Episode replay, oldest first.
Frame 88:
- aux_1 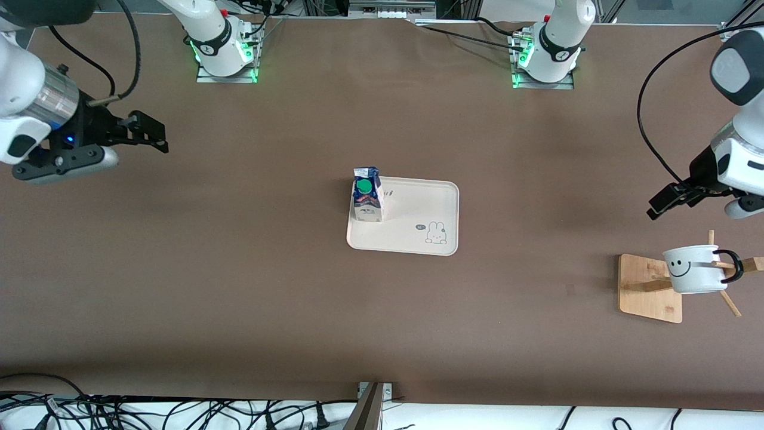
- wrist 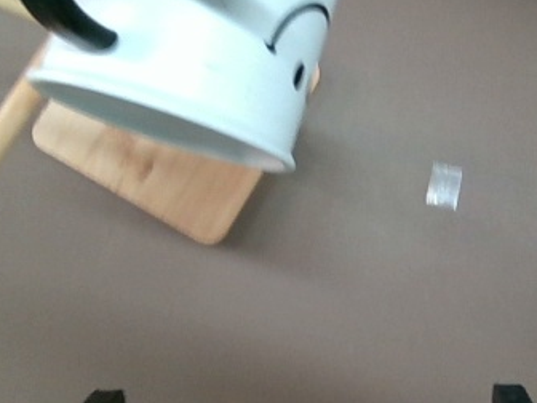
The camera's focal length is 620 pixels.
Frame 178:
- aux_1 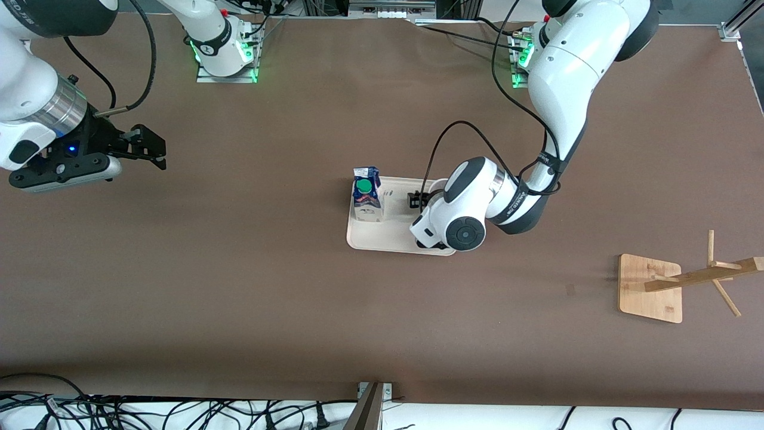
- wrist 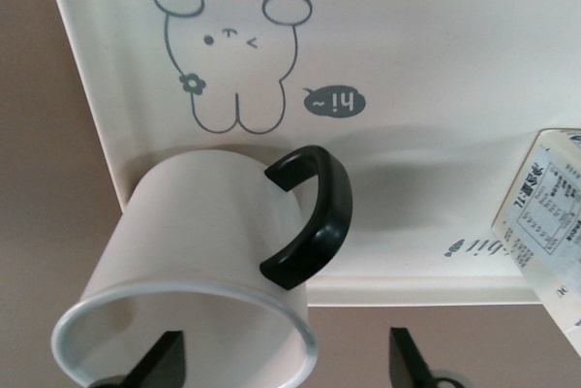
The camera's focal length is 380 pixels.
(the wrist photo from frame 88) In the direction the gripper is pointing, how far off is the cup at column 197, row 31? 29 mm
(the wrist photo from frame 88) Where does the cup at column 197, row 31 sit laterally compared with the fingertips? 36 mm to the left
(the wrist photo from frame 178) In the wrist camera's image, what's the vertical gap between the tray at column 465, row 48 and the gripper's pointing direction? 126 mm up
